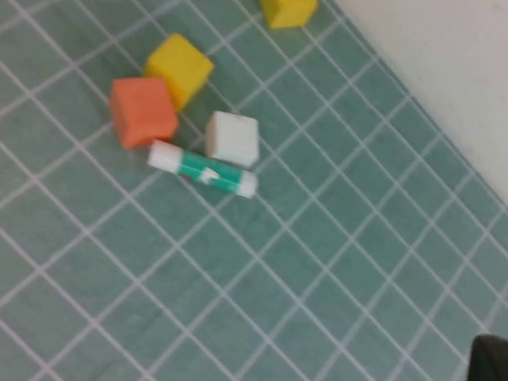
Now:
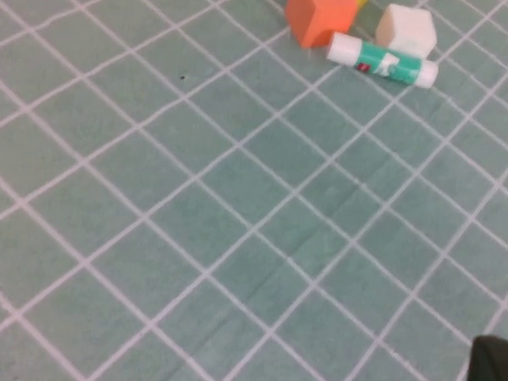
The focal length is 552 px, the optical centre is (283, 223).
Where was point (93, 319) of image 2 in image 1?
out of view
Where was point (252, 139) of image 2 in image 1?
[55, 263]
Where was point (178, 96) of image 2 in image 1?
out of view
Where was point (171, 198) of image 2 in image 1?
out of view
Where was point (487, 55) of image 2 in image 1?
[319, 154]
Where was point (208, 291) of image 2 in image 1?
out of view
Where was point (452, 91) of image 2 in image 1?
[277, 196]
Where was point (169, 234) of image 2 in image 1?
out of view
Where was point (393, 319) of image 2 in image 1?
out of view
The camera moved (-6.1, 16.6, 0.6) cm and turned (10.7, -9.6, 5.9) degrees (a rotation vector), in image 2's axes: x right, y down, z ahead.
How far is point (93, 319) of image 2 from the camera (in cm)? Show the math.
Match in image 1: out of view, so can't triangulate
Depth by eye: about 28.8 cm
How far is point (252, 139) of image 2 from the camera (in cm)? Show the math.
Match in image 1: (55, 263)
Lens distortion: small
Corrected for the turn = (55, 263) rotated by (-10.7, 9.6, -5.9) degrees = (162, 383)
Disparity in y = 383 - 139 = 244 px
Pixels from centre = 383 - 223 = 160 px
Depth = (focal length * move down - pixels from centre * move ahead) / disparity = (552 * 16.6 - 160 * 0.6) / 244 = (9163.2 - 96) / 244 = 9067.2 / 244 = 37.2 cm
